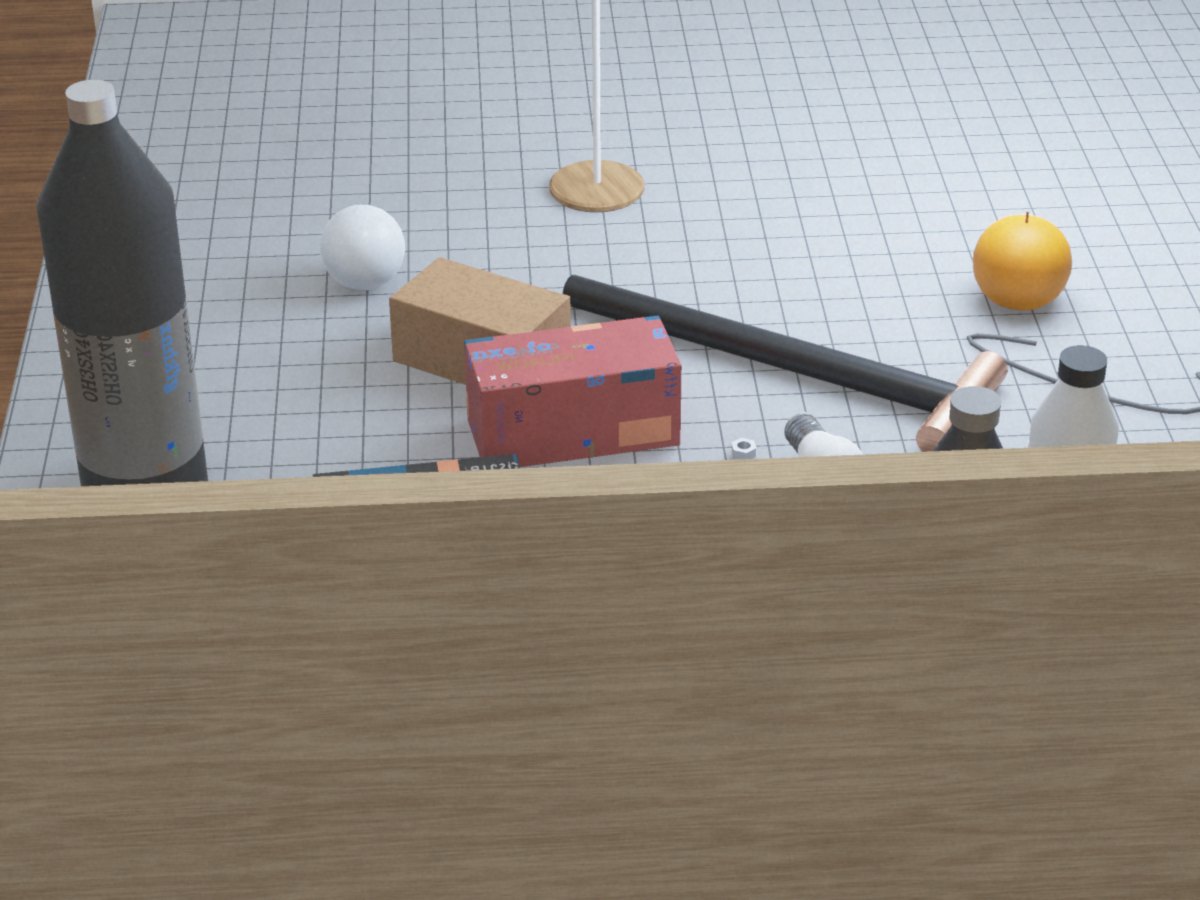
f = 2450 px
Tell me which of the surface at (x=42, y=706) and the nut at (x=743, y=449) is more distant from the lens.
The nut at (x=743, y=449)
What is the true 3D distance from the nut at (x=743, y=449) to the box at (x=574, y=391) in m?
About 0.13 m
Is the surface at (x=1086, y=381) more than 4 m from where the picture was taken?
No
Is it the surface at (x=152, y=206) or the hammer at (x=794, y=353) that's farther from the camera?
The hammer at (x=794, y=353)
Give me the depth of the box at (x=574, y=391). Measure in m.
About 1.72 m
